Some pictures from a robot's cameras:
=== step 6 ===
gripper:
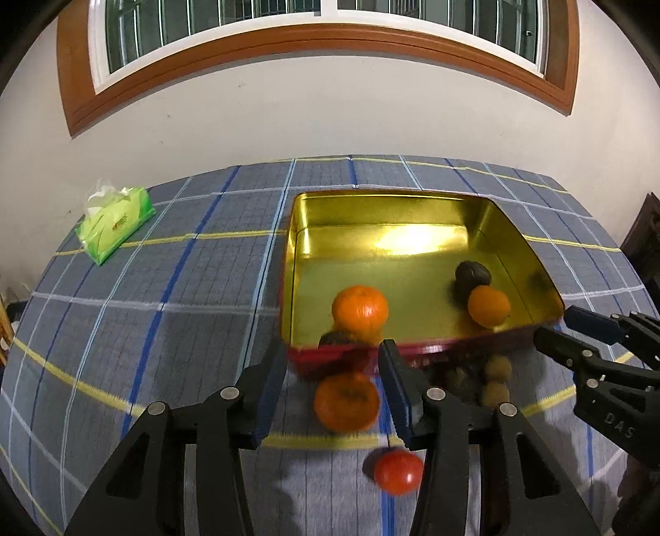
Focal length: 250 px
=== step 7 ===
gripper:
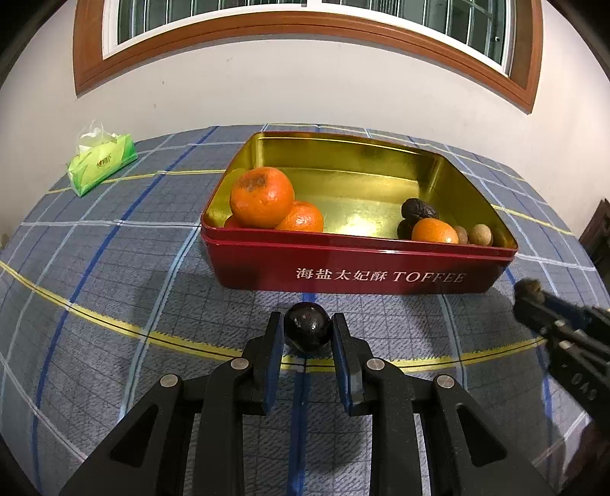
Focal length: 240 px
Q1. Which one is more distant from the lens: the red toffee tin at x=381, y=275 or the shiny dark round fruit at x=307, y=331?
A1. red toffee tin

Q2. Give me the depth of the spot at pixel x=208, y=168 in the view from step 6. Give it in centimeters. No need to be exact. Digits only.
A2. 55

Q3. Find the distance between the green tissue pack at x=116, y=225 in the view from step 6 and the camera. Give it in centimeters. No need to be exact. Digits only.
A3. 27

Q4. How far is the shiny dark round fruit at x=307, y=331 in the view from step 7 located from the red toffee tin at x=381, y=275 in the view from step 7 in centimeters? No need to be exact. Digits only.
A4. 6

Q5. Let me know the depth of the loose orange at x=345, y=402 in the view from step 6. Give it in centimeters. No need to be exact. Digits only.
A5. 14

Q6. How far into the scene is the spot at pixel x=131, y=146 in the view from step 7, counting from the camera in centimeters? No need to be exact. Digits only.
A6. 30

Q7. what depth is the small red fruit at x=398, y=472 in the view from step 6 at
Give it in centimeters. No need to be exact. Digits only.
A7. 11

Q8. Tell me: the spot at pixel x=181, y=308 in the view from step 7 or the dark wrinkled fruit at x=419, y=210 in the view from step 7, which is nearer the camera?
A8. spot at pixel x=181, y=308 in the view from step 7

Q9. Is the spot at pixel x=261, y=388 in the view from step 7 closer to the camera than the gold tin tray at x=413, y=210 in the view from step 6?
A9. Yes

